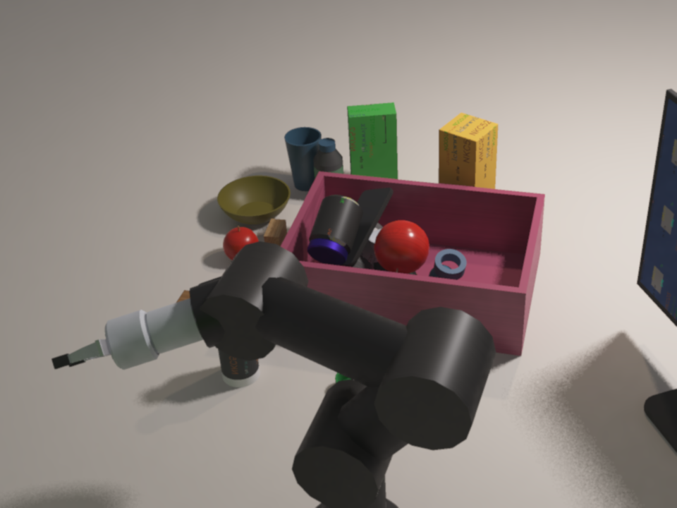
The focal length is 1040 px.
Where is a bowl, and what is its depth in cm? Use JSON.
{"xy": [254, 199], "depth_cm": 191.1}
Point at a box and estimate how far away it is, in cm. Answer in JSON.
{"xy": [373, 140], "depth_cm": 184.5}
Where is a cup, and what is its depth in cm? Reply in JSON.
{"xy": [302, 155], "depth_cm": 188.1}
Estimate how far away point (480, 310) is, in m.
1.52
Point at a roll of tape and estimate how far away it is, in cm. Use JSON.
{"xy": [451, 257], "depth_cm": 165.9}
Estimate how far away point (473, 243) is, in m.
1.76
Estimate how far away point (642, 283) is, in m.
1.53
